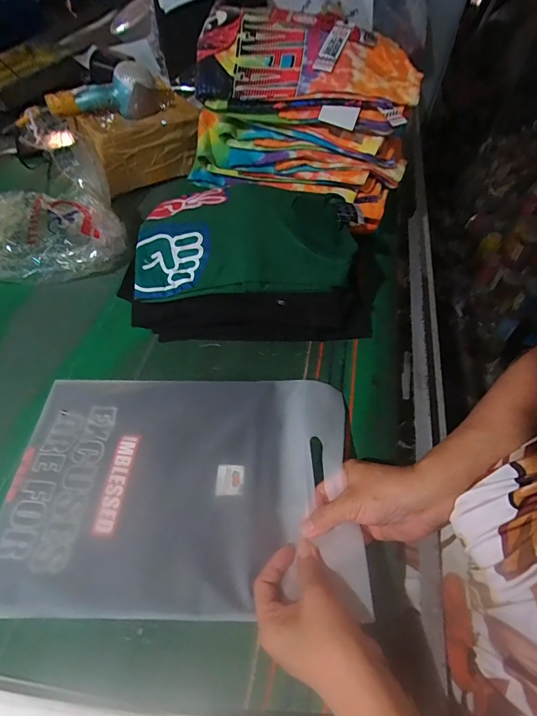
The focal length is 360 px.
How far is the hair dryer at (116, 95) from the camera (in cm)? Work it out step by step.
Edge pixels: (52, 114), (150, 71)
Physical size ≈ 19.2 cm
Size in the image = sqrt((150 - 52)^2 + (114 - 71)^2) = 107 px
Depth = focal length * physical size / size in the image = 360 * 19.2 / 107 = 64.6 cm
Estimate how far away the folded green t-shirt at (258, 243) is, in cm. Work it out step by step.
Edge pixels: (135, 256), (356, 242)
Physical size ≈ 30.2 cm
Size in the image = sqrt((356 - 135)^2 + (256 - 242)^2) = 221 px
Depth = focal length * physical size / size in the image = 360 * 30.2 / 221 = 49.2 cm
